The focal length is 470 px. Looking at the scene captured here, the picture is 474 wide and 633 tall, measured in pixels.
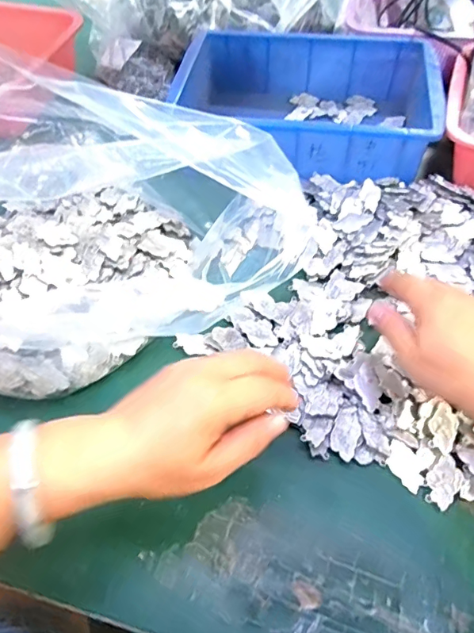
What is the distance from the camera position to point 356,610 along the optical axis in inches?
11.92

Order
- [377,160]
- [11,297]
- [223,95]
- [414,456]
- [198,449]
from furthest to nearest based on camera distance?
1. [223,95]
2. [377,160]
3. [11,297]
4. [414,456]
5. [198,449]

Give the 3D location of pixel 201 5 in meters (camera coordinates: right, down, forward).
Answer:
(-0.048, -0.420, 0.632)

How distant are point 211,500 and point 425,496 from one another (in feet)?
0.517

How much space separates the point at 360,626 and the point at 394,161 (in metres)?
0.425

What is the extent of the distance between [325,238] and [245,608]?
33.1 centimetres

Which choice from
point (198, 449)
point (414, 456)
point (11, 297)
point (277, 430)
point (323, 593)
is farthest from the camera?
point (11, 297)

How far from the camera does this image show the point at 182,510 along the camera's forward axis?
34.2 centimetres

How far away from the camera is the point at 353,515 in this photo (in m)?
0.338

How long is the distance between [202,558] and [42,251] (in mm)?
291

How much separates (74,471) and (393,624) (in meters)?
0.226

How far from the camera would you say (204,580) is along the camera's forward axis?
1.038 ft

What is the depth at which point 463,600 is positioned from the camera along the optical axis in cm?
30.6

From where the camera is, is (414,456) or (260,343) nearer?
(414,456)

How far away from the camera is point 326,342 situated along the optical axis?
15.98 inches

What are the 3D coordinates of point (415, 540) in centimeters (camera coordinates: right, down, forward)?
(12.6, 15.8, 32.9)

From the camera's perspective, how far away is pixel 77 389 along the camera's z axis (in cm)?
39.4

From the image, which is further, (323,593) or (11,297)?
(11,297)

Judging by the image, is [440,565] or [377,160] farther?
[377,160]

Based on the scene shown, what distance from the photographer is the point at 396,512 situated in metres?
0.340

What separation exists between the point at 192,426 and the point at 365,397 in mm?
177

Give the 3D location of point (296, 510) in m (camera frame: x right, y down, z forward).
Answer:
(0.043, 0.142, 0.342)

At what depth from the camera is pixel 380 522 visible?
1.102 ft
